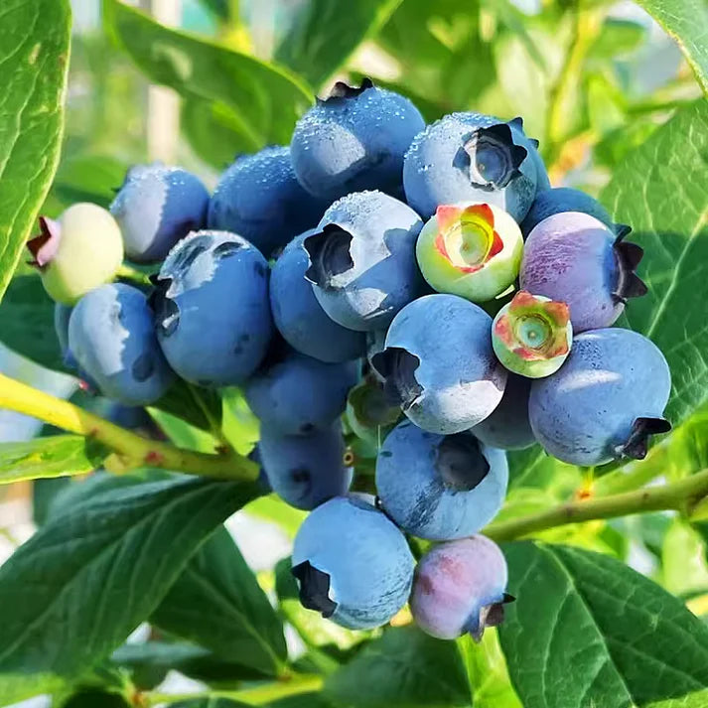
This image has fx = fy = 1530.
Can you estimate how far the blueberry near (213, 309) is from the unripe green blueberry near (470, 250) (cm)? Reply in plain English. Answer: The actual distance between the unripe green blueberry near (470, 250) and the blueberry near (213, 309) is close to 3 cm.
5 cm wide hole, the blueberry cluster pass or not Answer: nope
In this picture, how far from the camera is the blueberry near (213, 309) (cm)? Reply in plain English. Answer: Along the camera's viewing axis, the blueberry near (213, 309) is 18 cm out.
the unripe green blueberry near (470, 250), width
Report lengths in cm. Reply in plain English. Answer: The span of the unripe green blueberry near (470, 250) from edge to edge is 1 cm.
Give the depth of the blueberry cluster relative to the camera. Report lengths in cm. Reply in plain English. Answer: The blueberry cluster sits 17 cm from the camera.
